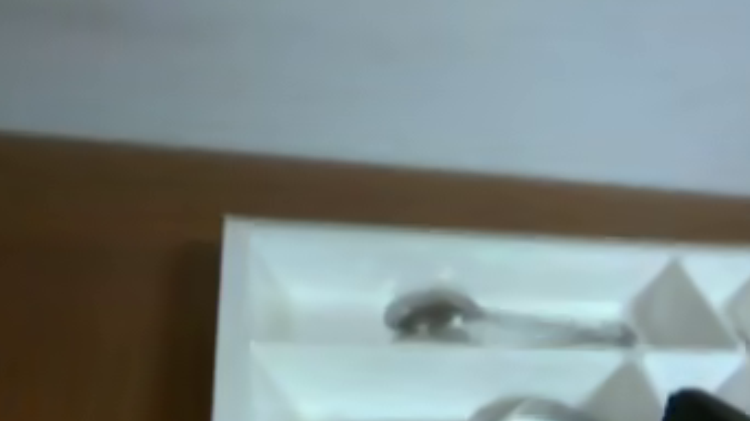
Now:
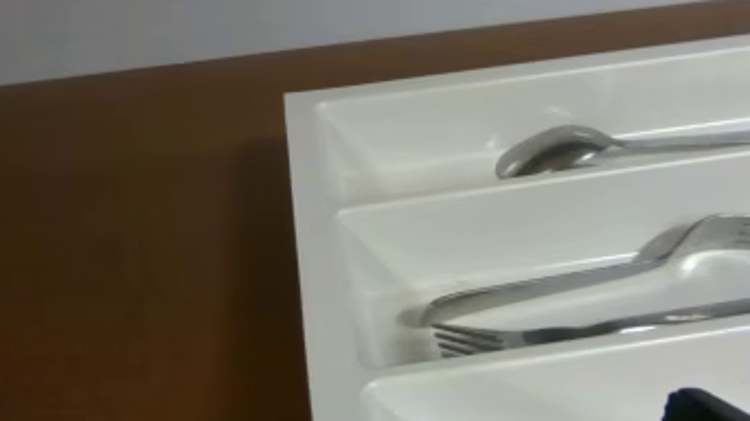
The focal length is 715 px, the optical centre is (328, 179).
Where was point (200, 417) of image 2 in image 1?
out of view
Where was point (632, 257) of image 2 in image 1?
[468, 418]
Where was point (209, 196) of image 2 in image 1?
[144, 289]
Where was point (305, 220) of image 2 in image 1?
[226, 350]
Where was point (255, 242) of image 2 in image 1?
[178, 343]
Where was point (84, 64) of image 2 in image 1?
[47, 127]
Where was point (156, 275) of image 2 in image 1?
[90, 359]
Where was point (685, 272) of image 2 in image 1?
out of view
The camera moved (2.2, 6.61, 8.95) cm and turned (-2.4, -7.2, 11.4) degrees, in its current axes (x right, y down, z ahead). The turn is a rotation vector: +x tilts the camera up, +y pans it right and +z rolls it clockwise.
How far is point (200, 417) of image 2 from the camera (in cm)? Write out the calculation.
In image 1: out of view, so can't triangulate
Depth ≈ 30.1 cm
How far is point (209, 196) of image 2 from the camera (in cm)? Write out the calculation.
In image 1: (144, 289)
Lens distortion: small
Corrected for the turn = (144, 289) rotated by (2.4, 7.2, -11.4) degrees = (259, 281)
Disparity in y = 281 − 196 = 85 px
Pixels from centre = 281 − 179 = 102 px
Depth = (focal length × move down − pixels from centre × move ahead) ÷ disparity = (715 × 6.61 − 102 × 8.95) ÷ 85 = (4726.15 − 912.9) ÷ 85 = 3813.25 ÷ 85 = 44.9 cm
